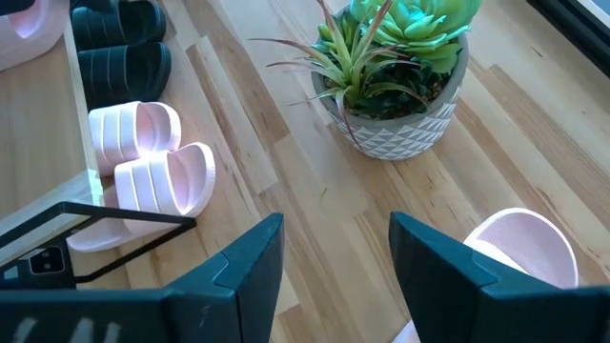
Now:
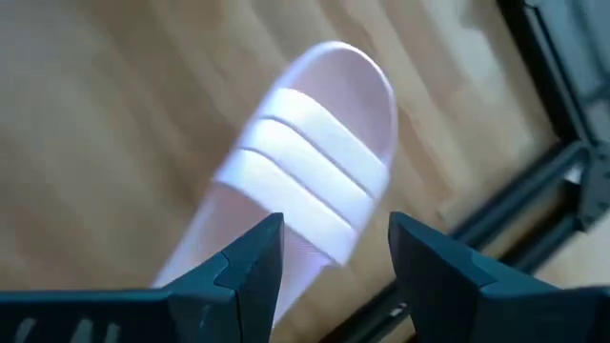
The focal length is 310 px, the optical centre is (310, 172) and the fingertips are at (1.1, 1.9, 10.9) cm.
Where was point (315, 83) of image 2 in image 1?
[498, 236]
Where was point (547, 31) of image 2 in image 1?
out of view
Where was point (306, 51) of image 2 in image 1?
[492, 215]
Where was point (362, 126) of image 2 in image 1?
[545, 265]
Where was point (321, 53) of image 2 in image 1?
[501, 216]
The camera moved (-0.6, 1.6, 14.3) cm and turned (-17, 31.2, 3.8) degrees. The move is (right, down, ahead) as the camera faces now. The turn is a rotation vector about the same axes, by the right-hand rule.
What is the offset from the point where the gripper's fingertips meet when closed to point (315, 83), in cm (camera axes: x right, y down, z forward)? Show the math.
Match in image 1: (498, 236)
Lens distortion: small
Without the rotation = (498, 236) rotated by (17, -31.2, -3.8) degrees = (309, 133)
Parallax in y = 133 - 83 = 50 px
Pixels from centre = 133 - 172 = -39 px
Depth = (focal length · move down - pixels from centre · move ahead) / parallax = (310 · 1.6 - (-39) · 14.3) / 50 = (496 - (-557.7)) / 50 = 1053.7 / 50 = 21.1 cm
Right of the camera = (x - centre x) · depth / focal length = (315 - 310) · 21.1 / 310 = 0.3 cm
Down from the camera = (y - centre y) · depth / focal length = (83 - 172) · 21.1 / 310 = -6.1 cm
From the fingertips = (right, down, depth) - fingertips = (0.3, -6.1, 21.1) - (1.1, 1.9, 10.9) = (-0.8, -8.0, 10.2) cm
Would closing now pinch that exact spot? no
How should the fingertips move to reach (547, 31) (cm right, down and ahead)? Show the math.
Match in image 1: out of view, so can't triangulate
Estimated depth ≈ 25.2 cm
Right of the camera ≈ 19.5 cm
Down from the camera ≈ -11.6 cm
From the fingertips = (right, down, depth) - fingertips = (19.5, -11.6, 25.2) - (1.1, 1.9, 10.9) = (18.4, -13.5, 14.3) cm
Would closing now pinch that exact spot? no
